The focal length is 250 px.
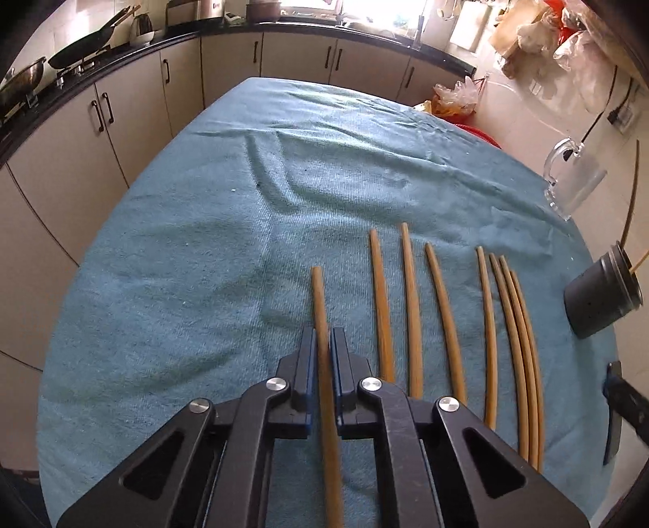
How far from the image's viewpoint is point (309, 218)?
16.9 cm

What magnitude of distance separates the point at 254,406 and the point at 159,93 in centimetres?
123.7

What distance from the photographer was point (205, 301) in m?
0.126

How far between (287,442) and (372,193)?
185mm

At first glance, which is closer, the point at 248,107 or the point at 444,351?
the point at 444,351

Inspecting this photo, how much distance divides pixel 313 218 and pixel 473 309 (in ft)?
0.435

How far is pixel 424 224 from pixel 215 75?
1.450m

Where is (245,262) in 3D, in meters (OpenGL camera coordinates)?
(-0.046, 0.005, -0.143)

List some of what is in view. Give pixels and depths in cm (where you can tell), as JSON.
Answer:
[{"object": "clear glass mug", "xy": [572, 179]}, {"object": "blue towel", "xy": [203, 244], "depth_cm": 14.4}]

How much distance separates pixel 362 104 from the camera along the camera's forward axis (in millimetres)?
307

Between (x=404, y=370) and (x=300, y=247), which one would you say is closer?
(x=404, y=370)

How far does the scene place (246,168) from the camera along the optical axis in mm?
187

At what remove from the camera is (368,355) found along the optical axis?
0.418 feet

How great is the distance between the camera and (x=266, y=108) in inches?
10.04

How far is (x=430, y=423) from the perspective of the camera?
63mm

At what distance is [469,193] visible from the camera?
23.5cm

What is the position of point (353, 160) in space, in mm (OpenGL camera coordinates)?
(28, 104, -218)

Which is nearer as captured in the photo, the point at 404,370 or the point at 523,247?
the point at 404,370
